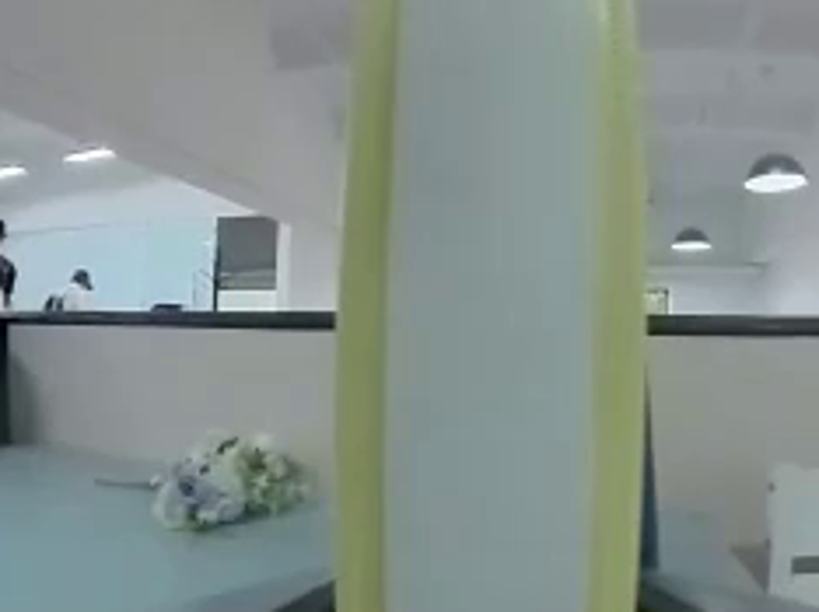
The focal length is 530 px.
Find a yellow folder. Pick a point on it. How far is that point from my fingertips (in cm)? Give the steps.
Where the fingertips would meet: at (457, 564), depth: about 10.7 cm
Yellow folder: at (488, 309), depth: about 7.9 cm
Forward = object depth - fingertip depth = 7.9 - 10.7 = -2.8 cm
Right of the fingertips: about 0.7 cm
Down from the fingertips: about -5.4 cm
Distance = sqrt(forward^2 + right^2 + down^2) = sqrt((-2.8)^2 + 0.7^2 + (-5.4)^2) = 6.1 cm
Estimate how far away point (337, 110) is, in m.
5.066
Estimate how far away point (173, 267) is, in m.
4.854
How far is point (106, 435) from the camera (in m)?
0.779
